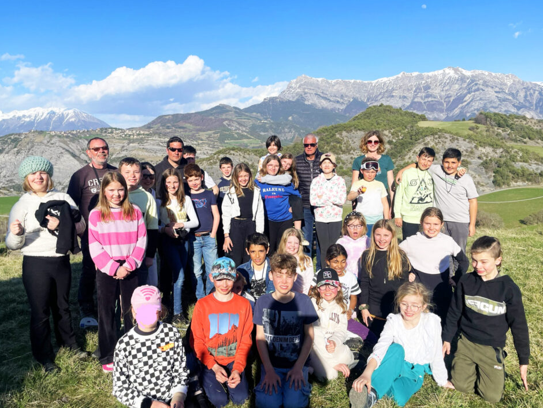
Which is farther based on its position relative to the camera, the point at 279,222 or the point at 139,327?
the point at 279,222

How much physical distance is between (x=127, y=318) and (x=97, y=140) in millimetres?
2451

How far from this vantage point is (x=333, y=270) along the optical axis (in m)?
3.65

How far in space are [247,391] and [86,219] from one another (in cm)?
317

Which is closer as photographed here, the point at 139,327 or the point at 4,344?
the point at 139,327

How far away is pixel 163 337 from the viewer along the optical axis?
2.61m

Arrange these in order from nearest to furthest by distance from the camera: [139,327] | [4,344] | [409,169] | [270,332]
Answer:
[139,327] → [270,332] → [4,344] → [409,169]

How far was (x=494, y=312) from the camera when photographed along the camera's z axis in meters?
3.20

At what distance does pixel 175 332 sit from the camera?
2.69 meters

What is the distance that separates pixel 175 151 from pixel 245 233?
5.66 feet

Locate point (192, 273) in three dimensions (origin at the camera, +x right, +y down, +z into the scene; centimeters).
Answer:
(-127, 110, 518)

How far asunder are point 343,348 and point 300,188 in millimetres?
2982

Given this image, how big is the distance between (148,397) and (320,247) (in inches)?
145

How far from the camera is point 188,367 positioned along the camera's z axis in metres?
2.98

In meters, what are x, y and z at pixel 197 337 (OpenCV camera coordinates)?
(-0.71, 1.28, 3.12)

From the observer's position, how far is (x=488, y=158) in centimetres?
6718

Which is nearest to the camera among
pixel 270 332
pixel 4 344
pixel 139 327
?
pixel 139 327

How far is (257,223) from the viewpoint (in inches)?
201

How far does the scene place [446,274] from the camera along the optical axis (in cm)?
415

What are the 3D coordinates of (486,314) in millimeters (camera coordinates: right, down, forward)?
(2086, 1068, 3235)

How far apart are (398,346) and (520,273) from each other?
15.7ft

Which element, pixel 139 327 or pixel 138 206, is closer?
pixel 139 327

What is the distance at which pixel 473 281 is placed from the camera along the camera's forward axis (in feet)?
10.8
